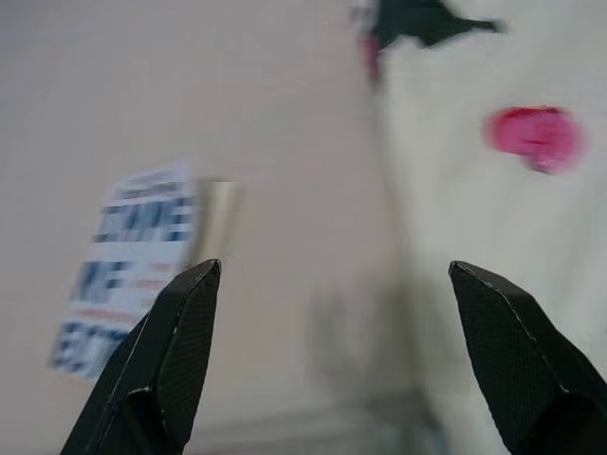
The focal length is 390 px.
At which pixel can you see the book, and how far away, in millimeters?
(128,262), 345 millimeters

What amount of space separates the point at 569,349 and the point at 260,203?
319 millimetres

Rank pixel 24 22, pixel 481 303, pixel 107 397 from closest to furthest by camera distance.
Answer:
pixel 107 397 → pixel 481 303 → pixel 24 22

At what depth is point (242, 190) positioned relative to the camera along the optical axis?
1.271ft

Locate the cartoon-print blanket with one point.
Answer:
[493, 189]

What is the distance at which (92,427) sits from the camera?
6.0 centimetres

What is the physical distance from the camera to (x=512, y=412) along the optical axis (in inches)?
3.09

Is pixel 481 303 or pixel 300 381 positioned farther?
pixel 300 381

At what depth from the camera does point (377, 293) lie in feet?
1.00

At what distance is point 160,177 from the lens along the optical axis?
0.37 meters

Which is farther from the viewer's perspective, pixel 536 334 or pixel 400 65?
pixel 400 65

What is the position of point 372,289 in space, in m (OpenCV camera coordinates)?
(0.054, 0.054, 0.307)

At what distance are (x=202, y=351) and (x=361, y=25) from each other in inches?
15.82

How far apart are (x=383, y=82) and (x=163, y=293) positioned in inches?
12.69

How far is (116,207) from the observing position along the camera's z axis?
38.4 cm

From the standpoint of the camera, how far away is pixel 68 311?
0.37m

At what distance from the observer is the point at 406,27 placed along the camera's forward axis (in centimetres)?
38.1

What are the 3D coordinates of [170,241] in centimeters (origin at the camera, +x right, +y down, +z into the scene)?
(-11.8, 1.7, 33.5)

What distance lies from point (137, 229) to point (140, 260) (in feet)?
0.11
